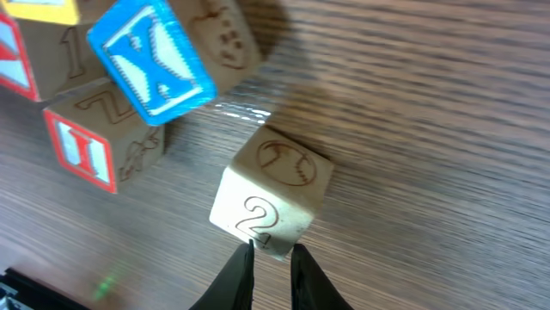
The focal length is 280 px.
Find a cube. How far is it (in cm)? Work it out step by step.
Location: (276, 177)
Opposite edges: (226, 169), (314, 215)
Apparent span = √((314 - 226)² + (215 - 169)²) = 99 px
Real span ≈ 3.1 cm
Depth = focal length × real span / apparent span = 280 × 3.1 / 99 = 8.8 cm
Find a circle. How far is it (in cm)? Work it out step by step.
Location: (285, 163)
Opposite edges: (257, 149), (315, 178)
Apparent span = √((315 - 257)² + (178 - 149)²) = 65 px
Real span ≈ 2.2 cm
Depth = focal length × real span / apparent span = 280 × 2.2 / 65 = 9.5 cm
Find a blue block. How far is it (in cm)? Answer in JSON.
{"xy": [138, 40], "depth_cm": 6.8}
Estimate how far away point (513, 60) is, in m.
0.069
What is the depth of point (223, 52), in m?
0.073
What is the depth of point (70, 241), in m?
0.250
